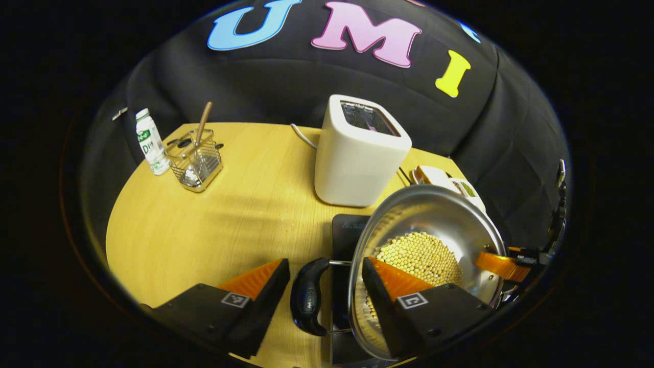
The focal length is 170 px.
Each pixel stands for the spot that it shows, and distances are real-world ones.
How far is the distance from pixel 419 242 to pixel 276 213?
24.2cm

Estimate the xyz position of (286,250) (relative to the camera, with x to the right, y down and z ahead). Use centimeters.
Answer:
(-6.8, 11.0, 23.4)

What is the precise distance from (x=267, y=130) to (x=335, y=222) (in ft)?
1.334

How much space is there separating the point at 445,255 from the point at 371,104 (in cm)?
35.3

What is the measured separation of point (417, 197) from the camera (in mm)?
192

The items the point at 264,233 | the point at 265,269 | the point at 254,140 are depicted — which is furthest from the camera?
the point at 254,140

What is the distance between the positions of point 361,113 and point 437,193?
0.208 meters

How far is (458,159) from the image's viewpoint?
738 mm

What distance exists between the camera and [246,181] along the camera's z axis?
1.016 ft

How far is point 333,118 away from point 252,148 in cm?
27.3

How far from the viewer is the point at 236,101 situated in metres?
0.464

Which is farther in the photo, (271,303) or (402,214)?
(402,214)

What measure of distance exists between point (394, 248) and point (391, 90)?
1.945 feet

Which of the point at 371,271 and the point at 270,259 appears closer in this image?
the point at 371,271

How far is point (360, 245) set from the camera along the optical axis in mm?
125

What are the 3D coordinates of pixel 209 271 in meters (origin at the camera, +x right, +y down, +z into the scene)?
(-0.186, 0.145, 0.168)

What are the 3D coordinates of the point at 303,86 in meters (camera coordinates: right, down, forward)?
(-0.096, -0.401, 0.471)

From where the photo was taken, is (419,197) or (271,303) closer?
(271,303)

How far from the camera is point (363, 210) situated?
1.051 ft

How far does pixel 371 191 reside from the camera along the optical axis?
0.264 meters

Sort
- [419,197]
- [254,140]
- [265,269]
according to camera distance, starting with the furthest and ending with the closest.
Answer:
[254,140]
[419,197]
[265,269]

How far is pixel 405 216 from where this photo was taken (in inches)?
8.19

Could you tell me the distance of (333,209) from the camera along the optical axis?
308 millimetres
